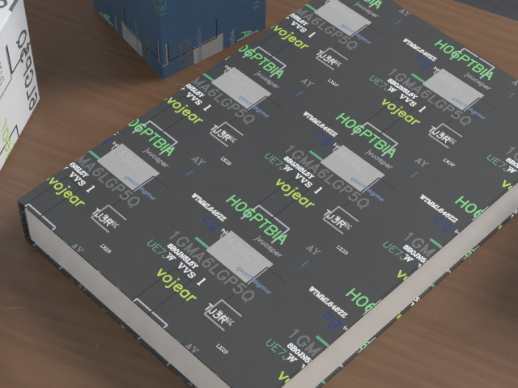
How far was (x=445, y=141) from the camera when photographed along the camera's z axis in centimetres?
63.5

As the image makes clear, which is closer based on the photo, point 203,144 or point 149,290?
point 149,290

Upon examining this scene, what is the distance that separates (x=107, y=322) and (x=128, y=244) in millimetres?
40

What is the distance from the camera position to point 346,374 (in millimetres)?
584

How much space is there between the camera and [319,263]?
0.585 m

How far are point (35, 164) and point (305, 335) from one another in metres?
0.188

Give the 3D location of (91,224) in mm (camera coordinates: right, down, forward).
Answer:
(-78, 14, 598)

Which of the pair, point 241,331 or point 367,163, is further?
point 367,163

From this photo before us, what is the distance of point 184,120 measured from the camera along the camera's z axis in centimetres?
64.2

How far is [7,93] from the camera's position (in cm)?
64.7

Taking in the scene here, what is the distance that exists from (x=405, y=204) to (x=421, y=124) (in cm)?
5.4

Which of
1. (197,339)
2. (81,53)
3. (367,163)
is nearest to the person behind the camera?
(197,339)

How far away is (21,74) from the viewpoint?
0.660m

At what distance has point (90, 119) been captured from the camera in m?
0.685

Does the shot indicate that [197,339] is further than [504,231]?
No

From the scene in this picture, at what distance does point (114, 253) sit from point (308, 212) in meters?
0.093

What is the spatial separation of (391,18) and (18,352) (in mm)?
268

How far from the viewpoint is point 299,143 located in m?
0.633

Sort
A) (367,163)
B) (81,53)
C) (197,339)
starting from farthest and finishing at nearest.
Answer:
(81,53), (367,163), (197,339)

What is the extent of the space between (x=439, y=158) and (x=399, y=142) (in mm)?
22

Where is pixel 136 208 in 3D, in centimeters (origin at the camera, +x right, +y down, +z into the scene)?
(-5.8, 0.7, 60.5)

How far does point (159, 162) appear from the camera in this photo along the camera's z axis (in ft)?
2.046

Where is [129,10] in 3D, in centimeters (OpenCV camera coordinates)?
(-7.1, -10.0, 69.9)
